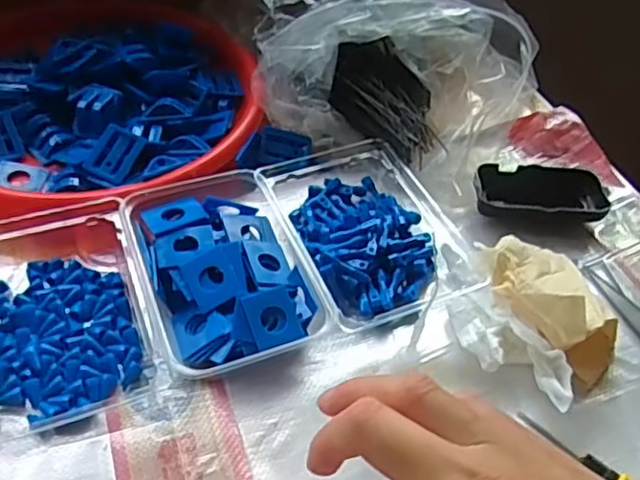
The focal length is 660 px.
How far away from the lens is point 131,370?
43.3cm

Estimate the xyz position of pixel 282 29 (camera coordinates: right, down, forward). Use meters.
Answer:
(-0.034, -0.196, 0.600)

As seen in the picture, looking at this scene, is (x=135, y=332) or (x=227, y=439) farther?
(x=135, y=332)

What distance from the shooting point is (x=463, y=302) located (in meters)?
0.475

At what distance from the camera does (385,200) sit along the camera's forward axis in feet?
1.782

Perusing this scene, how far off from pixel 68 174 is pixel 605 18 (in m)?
1.176

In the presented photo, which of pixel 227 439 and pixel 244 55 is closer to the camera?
pixel 227 439

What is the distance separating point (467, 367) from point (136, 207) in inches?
10.39

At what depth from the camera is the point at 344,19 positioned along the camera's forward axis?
57.2cm

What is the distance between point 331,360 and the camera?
457 millimetres

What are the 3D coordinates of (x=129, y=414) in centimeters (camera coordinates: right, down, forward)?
(-11.9, 10.9, 41.8)

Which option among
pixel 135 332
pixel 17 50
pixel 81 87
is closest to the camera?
pixel 135 332

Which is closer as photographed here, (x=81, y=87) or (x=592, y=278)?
(x=592, y=278)

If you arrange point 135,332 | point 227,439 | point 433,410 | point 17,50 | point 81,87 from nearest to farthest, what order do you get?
1. point 433,410
2. point 227,439
3. point 135,332
4. point 81,87
5. point 17,50

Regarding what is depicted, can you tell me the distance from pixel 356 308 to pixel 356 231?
6.1 centimetres

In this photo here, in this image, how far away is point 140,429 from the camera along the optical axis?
408 millimetres

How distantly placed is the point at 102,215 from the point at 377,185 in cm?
22.6

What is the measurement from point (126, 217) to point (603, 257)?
0.378 meters

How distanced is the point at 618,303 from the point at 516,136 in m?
0.202

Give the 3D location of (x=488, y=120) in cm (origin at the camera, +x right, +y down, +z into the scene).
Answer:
(15.2, -10.8, 58.3)

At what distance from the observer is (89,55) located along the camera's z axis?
23.34 inches

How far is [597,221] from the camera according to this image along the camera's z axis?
1.787ft

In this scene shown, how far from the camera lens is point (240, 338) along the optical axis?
1.395ft
